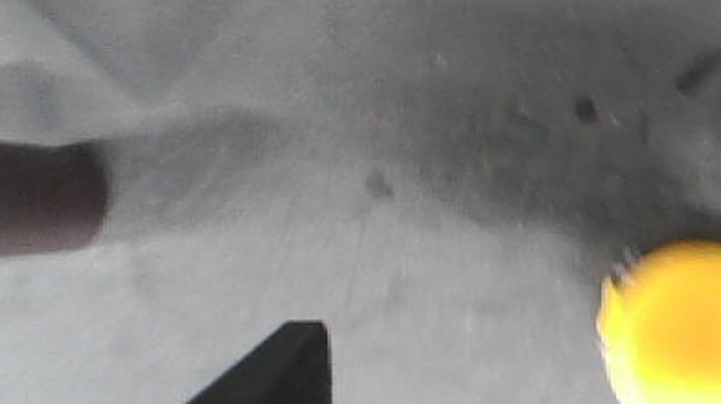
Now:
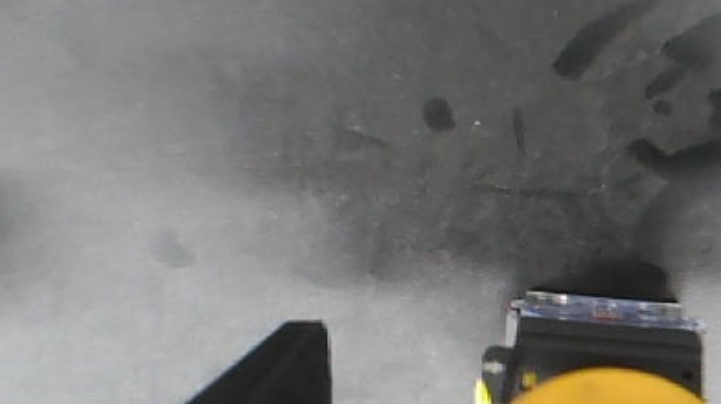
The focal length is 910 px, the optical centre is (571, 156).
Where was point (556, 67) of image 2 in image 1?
[677, 85]
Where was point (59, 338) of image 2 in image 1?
[286, 242]
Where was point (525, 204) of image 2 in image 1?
[641, 185]
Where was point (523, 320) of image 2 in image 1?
moved
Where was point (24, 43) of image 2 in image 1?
[296, 25]
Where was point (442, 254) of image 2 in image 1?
[575, 214]
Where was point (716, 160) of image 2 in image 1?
out of view
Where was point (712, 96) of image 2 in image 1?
out of view
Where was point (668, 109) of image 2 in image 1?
out of view
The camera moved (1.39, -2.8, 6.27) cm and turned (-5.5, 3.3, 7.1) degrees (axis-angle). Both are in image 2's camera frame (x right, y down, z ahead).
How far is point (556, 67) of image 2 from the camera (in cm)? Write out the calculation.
Match in image 1: (677, 85)
Lens distortion: small
Corrected for the turn = (677, 85) rotated by (5.5, -3.3, -7.1) degrees = (610, -13)
Disparity in y = -13 − 67 = -80 px
Pixels from centre = -13 − 156 = -169 px
Depth = (focal length × move down − pixels from centre × move ahead) / disparity = (910 × (-2.8) − (-169) × 6.27) / (-80) = (-2548 − (-1059.63)) / (-80) = -1488.37 / (-80) = 18.6 cm
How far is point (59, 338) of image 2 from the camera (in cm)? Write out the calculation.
Match in image 1: (286, 242)
Lens distortion: small
Corrected for the turn = (286, 242) rotated by (5.5, -3.3, -7.1) degrees = (237, 194)
Disparity in x = 237 − 59 = 178 px
Pixels from centre = 237 − 571 = -334 px
Depth = (focal length × move right − pixels from centre × move ahead) / disparity = (910 × 1.39 − (-334) × 6.27) / 178 = (1264.9 − (-2094.18)) / 178 = 3359.08 / 178 = 18.9 cm
